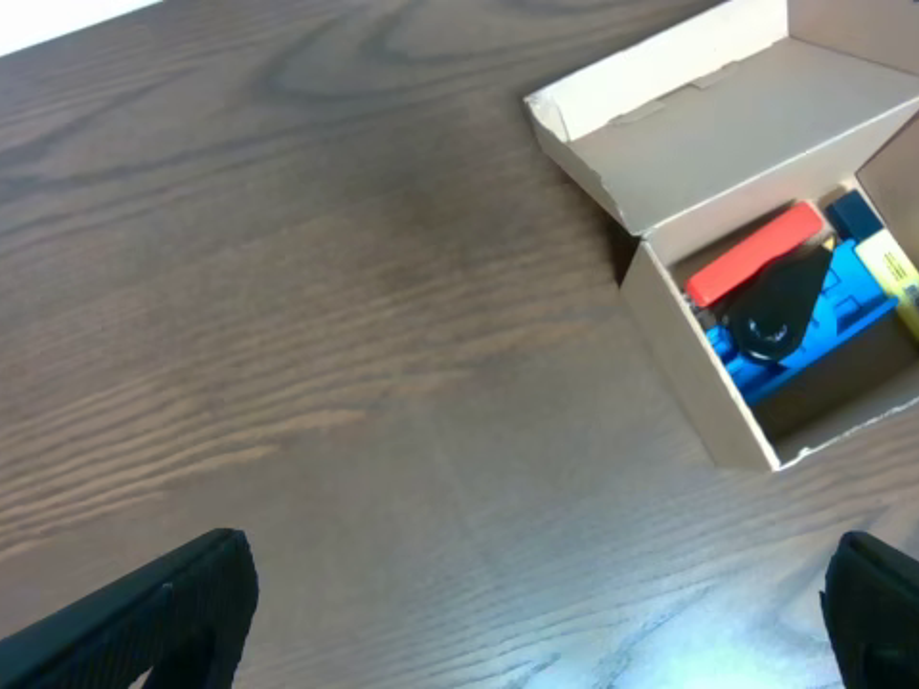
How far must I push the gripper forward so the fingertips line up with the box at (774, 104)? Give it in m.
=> About 0.33 m.
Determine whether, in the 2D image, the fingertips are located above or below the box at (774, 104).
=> The fingertips appear below the box at (774, 104) in the 2D image.
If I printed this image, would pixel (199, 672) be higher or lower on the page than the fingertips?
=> In the image, pixel (199, 672) appears lower than the fingertips.
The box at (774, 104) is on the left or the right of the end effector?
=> Right, I think.
